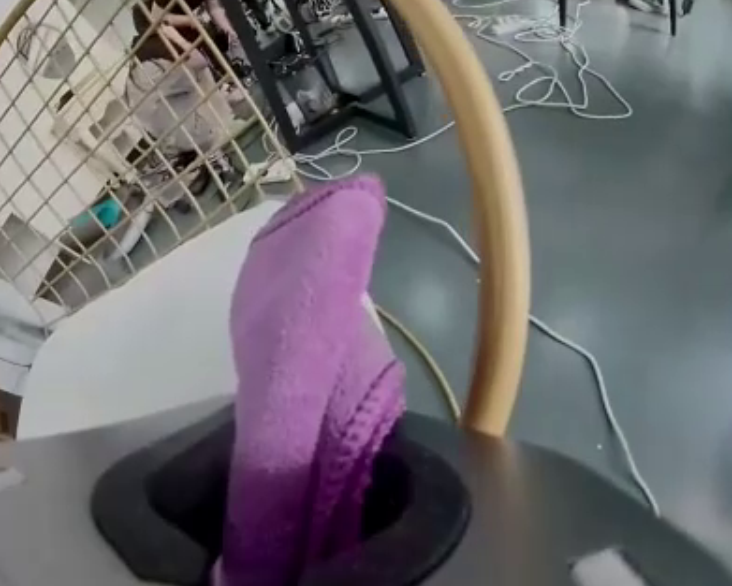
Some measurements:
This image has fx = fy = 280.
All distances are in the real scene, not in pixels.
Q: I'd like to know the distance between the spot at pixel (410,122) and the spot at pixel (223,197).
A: 30.1 in.
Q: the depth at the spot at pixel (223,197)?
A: 39.3 in.
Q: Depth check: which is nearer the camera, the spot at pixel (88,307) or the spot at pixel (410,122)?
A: The spot at pixel (88,307).
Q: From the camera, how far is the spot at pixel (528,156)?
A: 26.4 in.
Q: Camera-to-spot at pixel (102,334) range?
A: 8.2 in.
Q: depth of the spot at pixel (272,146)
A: 40.7 in.
